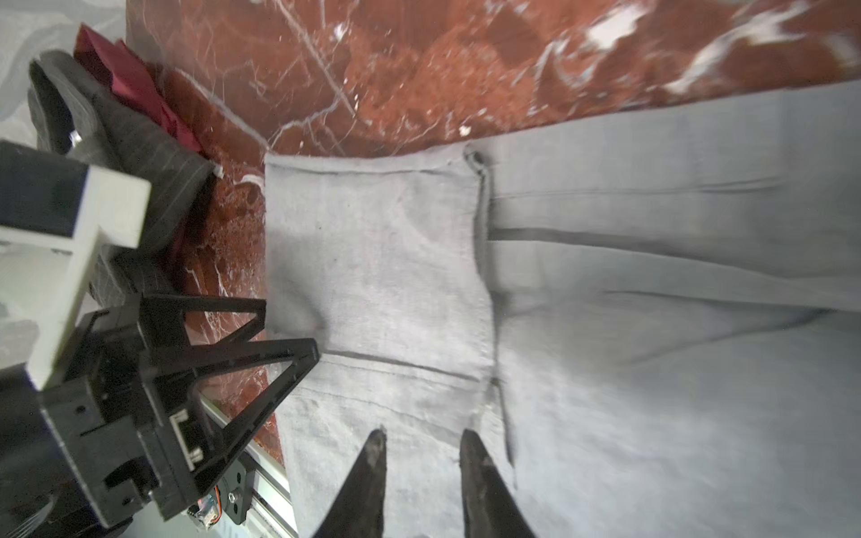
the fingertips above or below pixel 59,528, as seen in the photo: Above.
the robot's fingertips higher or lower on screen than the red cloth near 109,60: Lower.
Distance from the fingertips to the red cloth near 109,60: 43.6 cm.
